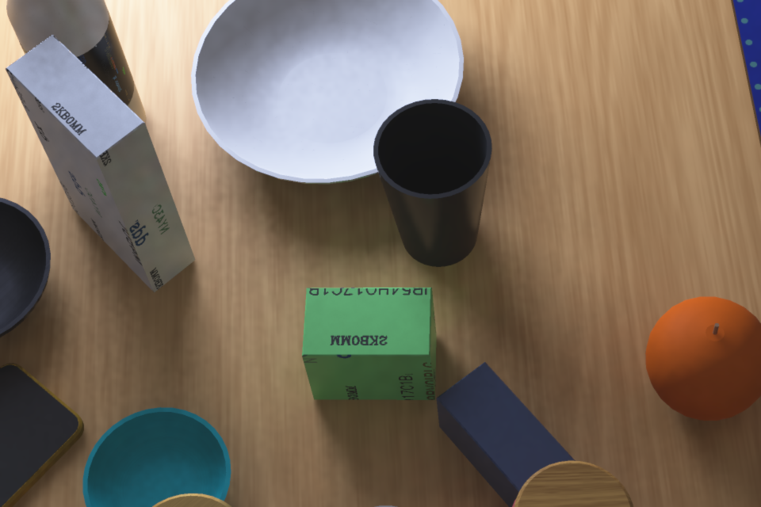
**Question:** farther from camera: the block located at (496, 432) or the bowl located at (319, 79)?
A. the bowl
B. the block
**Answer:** A

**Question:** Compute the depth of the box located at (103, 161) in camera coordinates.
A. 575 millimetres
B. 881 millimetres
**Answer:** B

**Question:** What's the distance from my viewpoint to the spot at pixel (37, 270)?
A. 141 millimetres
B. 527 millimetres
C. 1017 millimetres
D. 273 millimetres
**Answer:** C

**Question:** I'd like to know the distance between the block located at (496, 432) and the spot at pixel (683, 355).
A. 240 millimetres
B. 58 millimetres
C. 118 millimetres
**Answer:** C

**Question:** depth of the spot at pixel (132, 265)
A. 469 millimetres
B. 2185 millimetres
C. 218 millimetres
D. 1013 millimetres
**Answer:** D

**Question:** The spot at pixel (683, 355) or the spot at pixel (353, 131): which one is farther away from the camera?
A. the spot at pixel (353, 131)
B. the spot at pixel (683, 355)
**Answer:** A

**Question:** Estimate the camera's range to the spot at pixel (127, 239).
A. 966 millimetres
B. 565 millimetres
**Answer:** A

